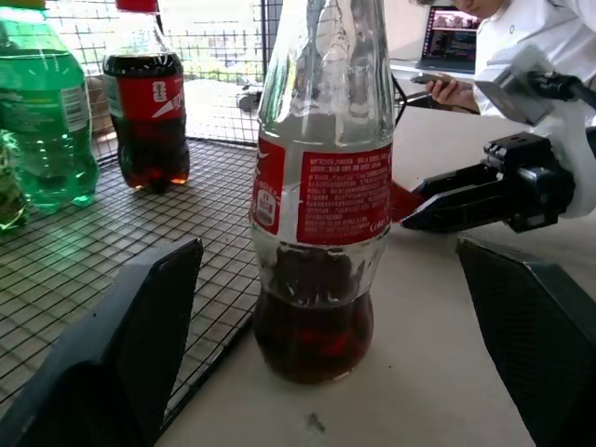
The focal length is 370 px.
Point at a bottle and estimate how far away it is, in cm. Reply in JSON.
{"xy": [319, 207], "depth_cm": 12.6}
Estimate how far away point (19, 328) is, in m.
0.18
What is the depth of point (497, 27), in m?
1.01
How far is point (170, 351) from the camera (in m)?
0.08
